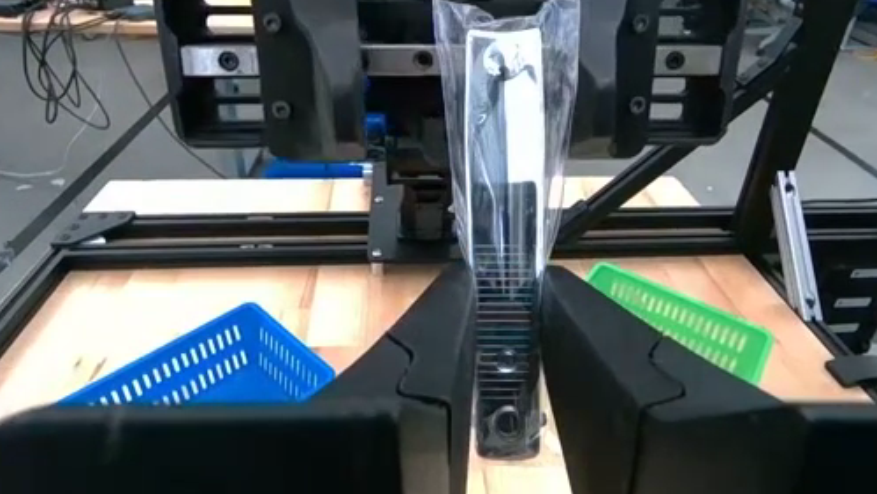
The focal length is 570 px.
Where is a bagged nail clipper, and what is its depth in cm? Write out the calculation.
Position in the image: (508, 57)
Edge pixels: (507, 18), (507, 457)
Span in the image = 457 - 18 = 439 px
True span ≈ 8.2 cm
Depth = focal length · true span / span in the image = 570 · 8.2 / 439 = 10.6 cm
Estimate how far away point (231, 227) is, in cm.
62.0
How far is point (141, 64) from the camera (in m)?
3.484
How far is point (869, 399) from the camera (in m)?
0.469
